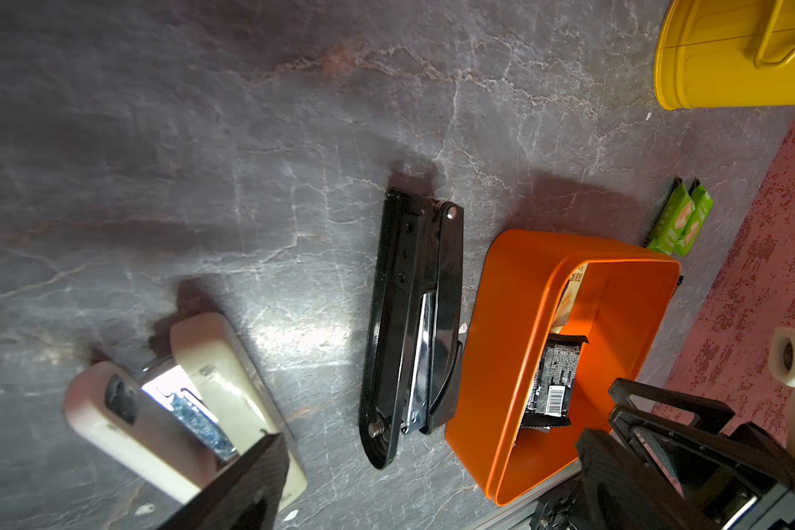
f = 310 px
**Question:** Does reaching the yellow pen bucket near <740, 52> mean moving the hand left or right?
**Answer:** right

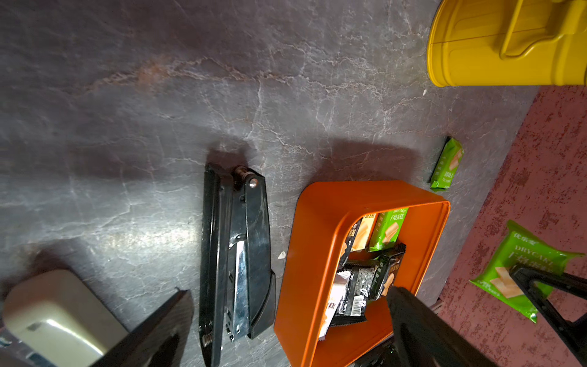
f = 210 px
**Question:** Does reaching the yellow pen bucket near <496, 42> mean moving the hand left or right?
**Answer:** right

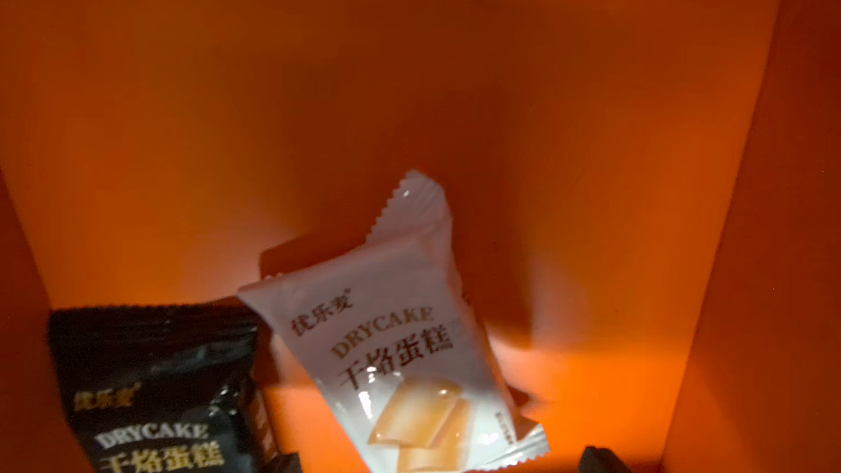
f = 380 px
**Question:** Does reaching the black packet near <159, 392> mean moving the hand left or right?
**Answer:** left

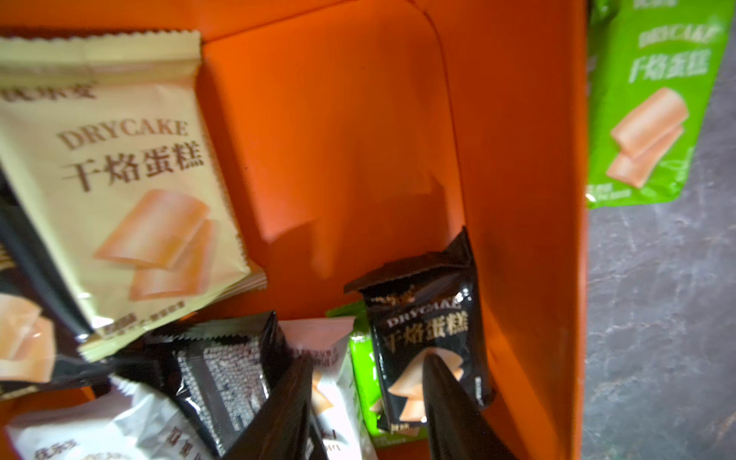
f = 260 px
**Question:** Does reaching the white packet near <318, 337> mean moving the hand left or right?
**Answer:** left

